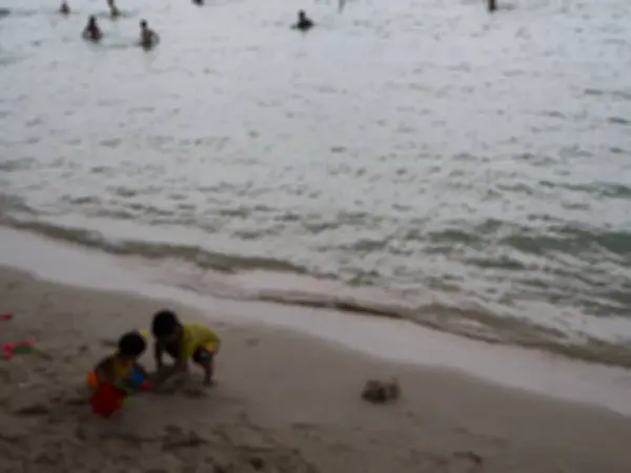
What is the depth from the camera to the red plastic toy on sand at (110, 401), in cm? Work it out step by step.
Edges: (114, 384), (97, 414)
Real size parallel to the image plane ~ 19.2 cm
Apparent size = sqrt((114 - 97)**2 + (414 - 384)**2) = 34 px
Focal length ~ 790 px
Distance from the camera = focal length * real size / apparent size = 790 * 19.2 / 34 = 446.1 cm
